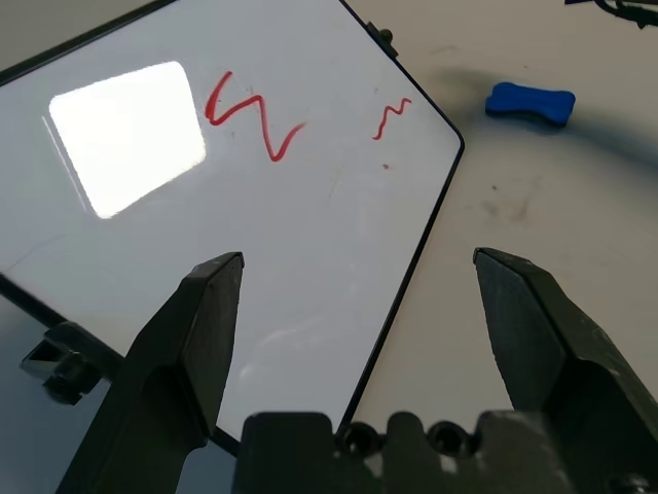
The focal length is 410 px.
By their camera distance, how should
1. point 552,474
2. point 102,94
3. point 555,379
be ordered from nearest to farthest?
point 552,474
point 555,379
point 102,94

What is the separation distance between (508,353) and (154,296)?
13.2cm

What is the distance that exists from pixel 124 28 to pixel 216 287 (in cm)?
16.8

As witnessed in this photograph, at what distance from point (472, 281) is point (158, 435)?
0.701 feet

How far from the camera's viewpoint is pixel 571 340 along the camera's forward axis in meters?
0.076

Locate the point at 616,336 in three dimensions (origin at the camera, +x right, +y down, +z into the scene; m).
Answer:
(0.158, 0.048, 0.223)

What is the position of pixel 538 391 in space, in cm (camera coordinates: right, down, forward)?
(4.3, 2.9, 8.3)

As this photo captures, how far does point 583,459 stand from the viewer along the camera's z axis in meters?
0.075

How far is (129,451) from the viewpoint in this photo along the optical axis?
6.4cm

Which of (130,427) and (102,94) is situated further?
(102,94)

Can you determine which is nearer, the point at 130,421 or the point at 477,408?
the point at 130,421

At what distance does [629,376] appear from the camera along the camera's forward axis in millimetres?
70

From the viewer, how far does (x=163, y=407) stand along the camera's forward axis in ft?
0.250

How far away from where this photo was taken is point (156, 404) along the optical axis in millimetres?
74

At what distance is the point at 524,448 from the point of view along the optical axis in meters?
0.058

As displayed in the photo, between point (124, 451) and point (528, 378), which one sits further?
point (528, 378)

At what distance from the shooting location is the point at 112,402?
0.068 metres

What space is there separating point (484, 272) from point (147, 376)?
0.088 m

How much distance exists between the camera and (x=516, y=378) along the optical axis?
0.093 metres

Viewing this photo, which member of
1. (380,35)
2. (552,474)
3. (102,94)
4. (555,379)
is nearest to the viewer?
(552,474)

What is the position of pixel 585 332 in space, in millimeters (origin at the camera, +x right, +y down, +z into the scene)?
(50, 16, 78)

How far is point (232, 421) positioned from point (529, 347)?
124 mm

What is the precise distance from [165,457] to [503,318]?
0.082 m
